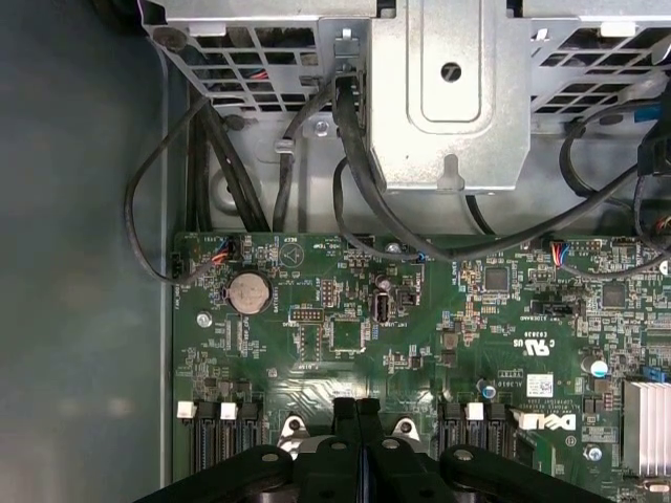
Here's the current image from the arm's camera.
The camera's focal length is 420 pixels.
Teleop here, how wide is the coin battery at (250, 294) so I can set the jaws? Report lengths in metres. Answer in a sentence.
The real-world width of the coin battery at (250, 294) is close to 0.023 metres.
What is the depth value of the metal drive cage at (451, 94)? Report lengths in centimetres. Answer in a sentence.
The z-distance from the camera to the metal drive cage at (451, 94) is 12.5 centimetres.
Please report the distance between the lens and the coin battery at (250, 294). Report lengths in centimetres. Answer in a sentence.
Along the camera's viewing axis, the coin battery at (250, 294) is 20.3 centimetres out.
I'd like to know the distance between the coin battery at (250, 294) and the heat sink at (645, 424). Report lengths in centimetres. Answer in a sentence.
The real-world distance between the coin battery at (250, 294) and the heat sink at (645, 424) is approximately 19.7 centimetres.
